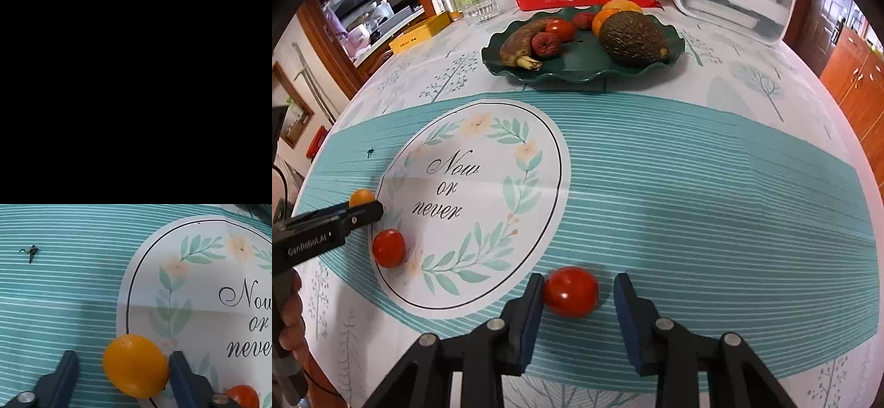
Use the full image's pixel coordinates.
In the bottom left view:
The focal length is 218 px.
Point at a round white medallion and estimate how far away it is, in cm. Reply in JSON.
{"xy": [224, 309], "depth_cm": 14.4}
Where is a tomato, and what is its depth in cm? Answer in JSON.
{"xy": [244, 396], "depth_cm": 10.2}
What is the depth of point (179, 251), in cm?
16.0
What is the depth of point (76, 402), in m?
0.116
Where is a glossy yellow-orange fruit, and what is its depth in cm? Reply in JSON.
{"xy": [135, 365], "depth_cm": 10.0}
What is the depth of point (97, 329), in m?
0.133
